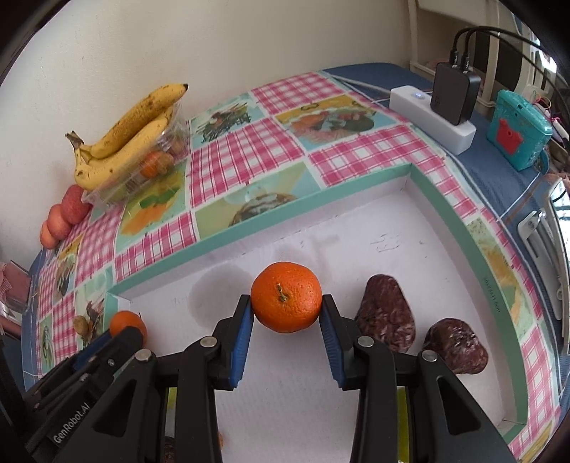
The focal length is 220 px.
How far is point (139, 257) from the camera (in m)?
0.195
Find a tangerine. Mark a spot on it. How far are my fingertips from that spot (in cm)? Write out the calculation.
Where the fingertips would meet: at (285, 305), depth ≈ 12.9 cm
Tangerine: at (285, 291), depth ≈ 10.4 cm
Forward = object depth − fingertip depth = 10.4 − 12.9 = -2.5 cm
Right of the fingertips ≈ 0.0 cm
Down from the fingertips ≈ -1.4 cm
Total distance = √(forward² + right² + down²) = √((-2.5)² + 0.0² + (-1.4)²) = 2.9 cm
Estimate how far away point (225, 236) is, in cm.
15.1
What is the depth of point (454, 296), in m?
0.115
